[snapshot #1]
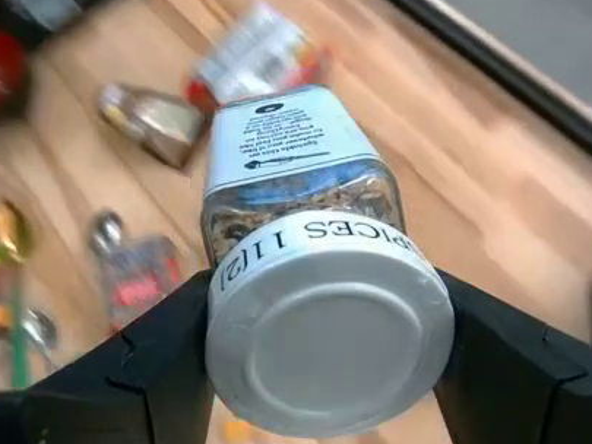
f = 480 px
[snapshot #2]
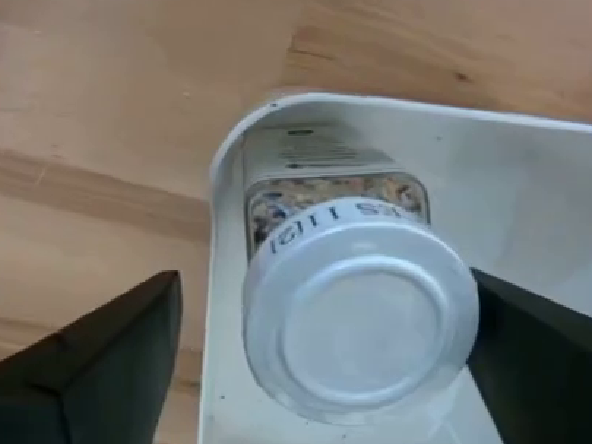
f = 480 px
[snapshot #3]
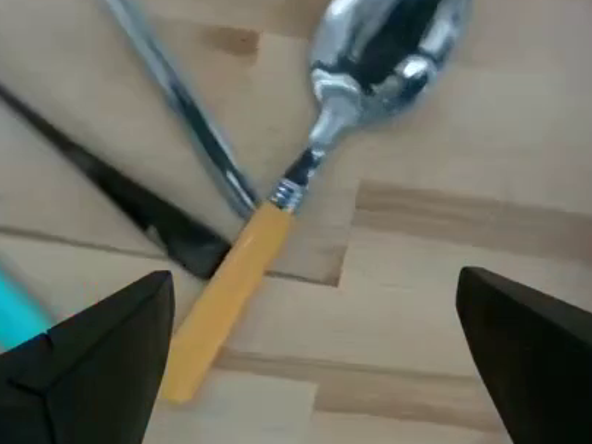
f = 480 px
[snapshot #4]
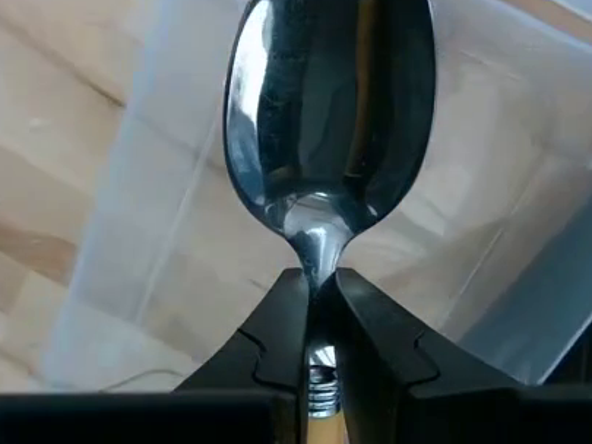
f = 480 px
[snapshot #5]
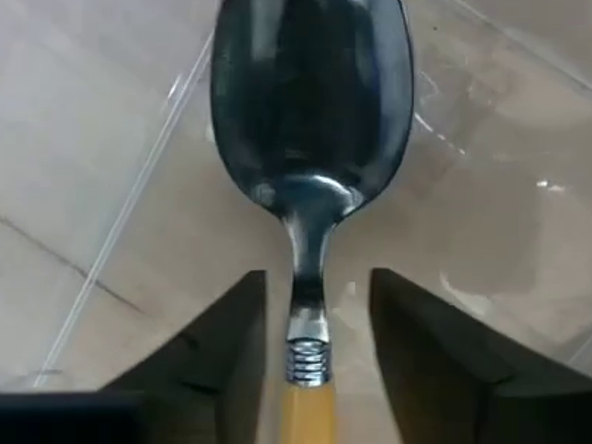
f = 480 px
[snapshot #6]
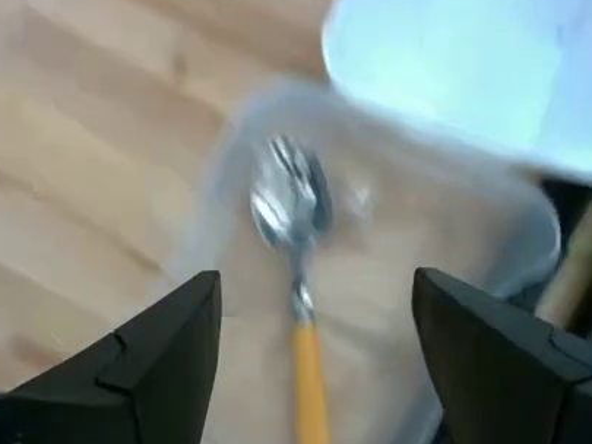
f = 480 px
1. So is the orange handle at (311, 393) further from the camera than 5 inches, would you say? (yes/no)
Yes
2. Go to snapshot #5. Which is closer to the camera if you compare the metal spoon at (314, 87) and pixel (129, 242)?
The metal spoon at (314, 87)
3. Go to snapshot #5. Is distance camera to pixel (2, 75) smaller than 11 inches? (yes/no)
Yes
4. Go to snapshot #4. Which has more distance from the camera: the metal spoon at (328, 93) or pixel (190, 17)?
Pixel (190, 17)
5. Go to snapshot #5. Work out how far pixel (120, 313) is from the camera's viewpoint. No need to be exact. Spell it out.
Five inches
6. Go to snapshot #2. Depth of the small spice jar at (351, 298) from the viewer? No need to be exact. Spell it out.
Three inches
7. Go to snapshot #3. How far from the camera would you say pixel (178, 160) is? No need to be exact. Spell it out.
Seven inches
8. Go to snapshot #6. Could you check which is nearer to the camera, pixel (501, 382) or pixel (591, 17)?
Pixel (501, 382)
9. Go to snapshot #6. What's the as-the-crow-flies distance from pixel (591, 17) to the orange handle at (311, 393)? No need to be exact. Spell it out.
Ten inches
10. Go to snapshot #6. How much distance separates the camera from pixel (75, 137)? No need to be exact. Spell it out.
Ten inches
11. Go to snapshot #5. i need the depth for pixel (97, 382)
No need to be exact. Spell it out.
Five inches
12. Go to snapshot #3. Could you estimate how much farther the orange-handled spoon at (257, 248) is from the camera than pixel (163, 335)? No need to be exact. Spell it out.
Three inches
